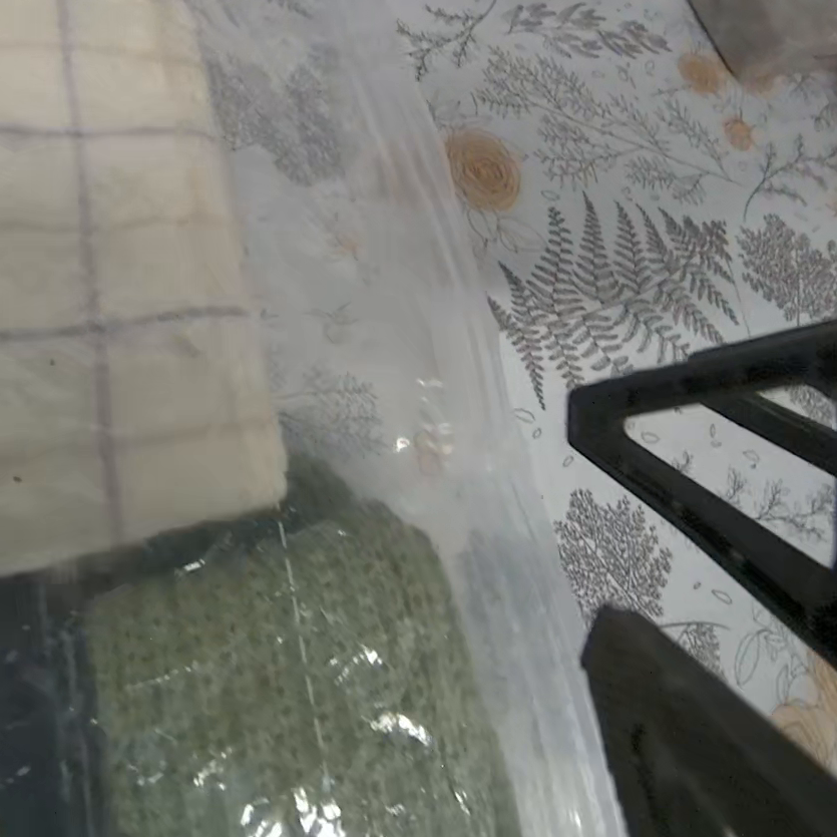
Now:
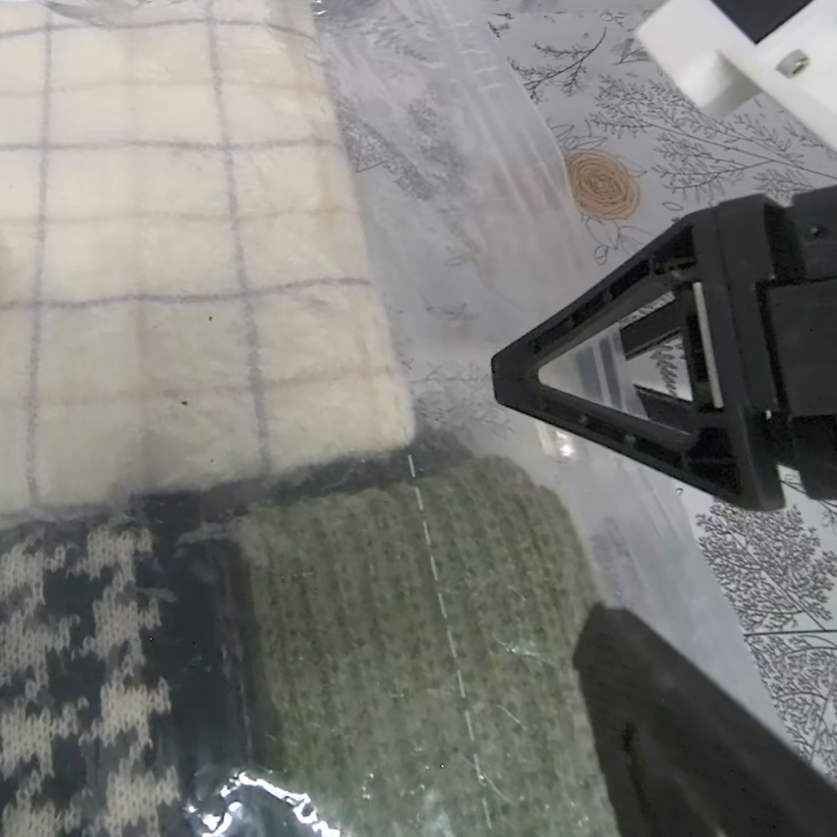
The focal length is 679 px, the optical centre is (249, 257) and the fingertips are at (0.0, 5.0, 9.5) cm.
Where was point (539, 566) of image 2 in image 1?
[410, 631]
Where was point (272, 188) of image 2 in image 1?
[132, 191]
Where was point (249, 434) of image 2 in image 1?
[97, 508]
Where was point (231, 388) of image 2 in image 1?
[75, 451]
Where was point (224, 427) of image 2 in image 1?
[67, 501]
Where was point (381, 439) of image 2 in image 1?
[250, 503]
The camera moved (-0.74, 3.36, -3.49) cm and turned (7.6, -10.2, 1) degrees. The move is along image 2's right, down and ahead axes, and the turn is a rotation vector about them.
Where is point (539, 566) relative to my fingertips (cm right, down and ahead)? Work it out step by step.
Match in image 1: (410, 631)
Lens distortion: small
Without the rotation = (410, 631) rotated by (-7.6, 10.2, -1) degrees = (576, 785)
Disparity in y = 785 − 566 = 219 px
Pixels from centre = 785 − 257 = 528 px
Depth = (focal length × move down − pixels from centre × move ahead) ÷ disparity = (679 × 3.36 − 528 × (-3.49)) ÷ 219 = (2281.44 − (-1842.72)) ÷ 219 = 4124.16 ÷ 219 = 18.8 cm
Right of the camera ≈ 8.0 cm
Down from the camera ≈ 8.0 cm
Offset = (right, down, depth) − fingertips = (8.0, 8.0, 18.8) − (0.0, 5.0, 9.5) = (8.0, 3.0, 9.3) cm
If I closed now, would that point be between the fingertips? no
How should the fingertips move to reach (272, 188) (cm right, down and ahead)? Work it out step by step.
Match in image 1: (132, 191)
Lens distortion: small
Without the rotation = (132, 191) rotated by (-7.6, 10.2, -1) degrees = (254, 283)
Disparity in y = 283 − 188 = 95 px
Pixels from centre = 283 − 257 = 26 px
Depth = (focal length × move down − pixels from centre × move ahead) ÷ disparity = (679 × 3.36 − 26 × (-3.49)) ÷ 95 = (2281.44 − (-90.74)) ÷ 95 = 2372.18 ÷ 95 = 25.0 cm
Right of the camera = (x − centre x) × depth ÷ focal length = (272 − 249) × 25.0 ÷ 679 = 0.8 cm
Down from the camera = (y − centre y) × depth ÷ focal length = (188 − 257) × 25.0 ÷ 679 = -2.5 cm
Offset = (right, down, depth) − fingertips = (0.8, -2.5, 25.0) − (0.0, 5.0, 9.5) = (0.8, -7.5, 15.5) cm
If I closed now, would that point be between the fingertips? no
